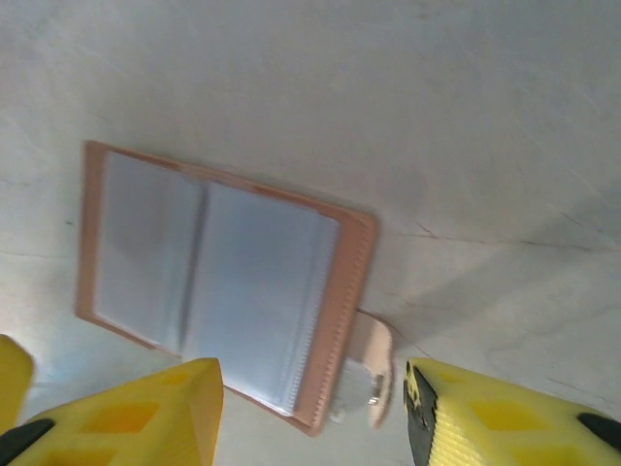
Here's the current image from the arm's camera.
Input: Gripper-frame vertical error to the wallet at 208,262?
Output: 26 mm down
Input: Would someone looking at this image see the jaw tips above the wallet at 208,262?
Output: no
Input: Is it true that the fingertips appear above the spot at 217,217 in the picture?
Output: no
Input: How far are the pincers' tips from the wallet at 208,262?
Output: around 115 mm
